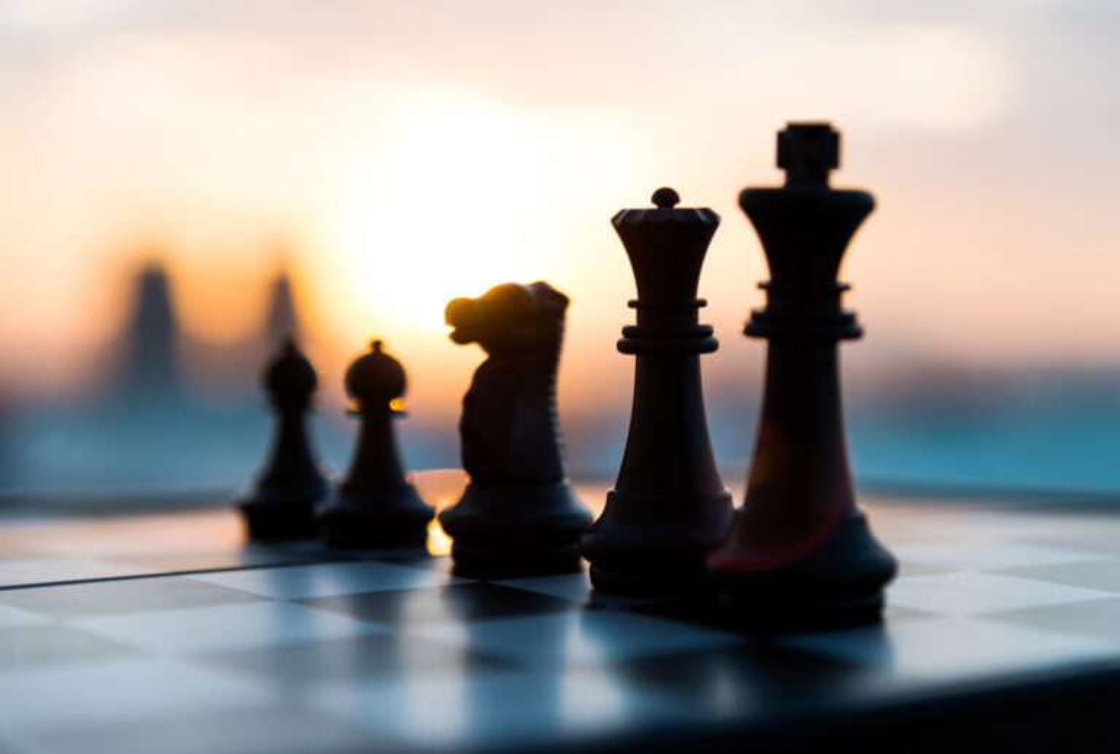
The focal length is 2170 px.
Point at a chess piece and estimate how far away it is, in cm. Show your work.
Location: (801, 412)
Endpoints: (801, 622), (805, 123)
Span in pixels = sqrt((805 - 801)**2 + (622 - 123)**2) = 499 px
Actual span ~ 9.5 cm
Depth = focal length * actual span / span in pixels = 2170 * 9.5 / 499 = 41.3 cm
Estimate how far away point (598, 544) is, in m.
0.447
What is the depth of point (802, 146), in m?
0.414
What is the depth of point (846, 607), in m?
0.404
